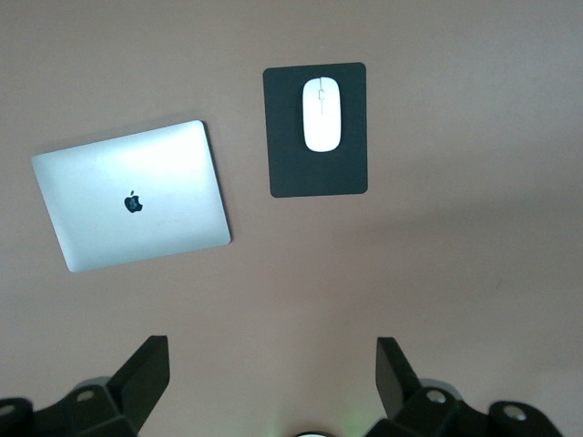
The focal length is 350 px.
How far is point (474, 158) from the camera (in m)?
0.582
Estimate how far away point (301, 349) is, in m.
0.664
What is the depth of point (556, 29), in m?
0.538
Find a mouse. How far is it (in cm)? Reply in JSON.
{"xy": [320, 115], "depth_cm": 55.2}
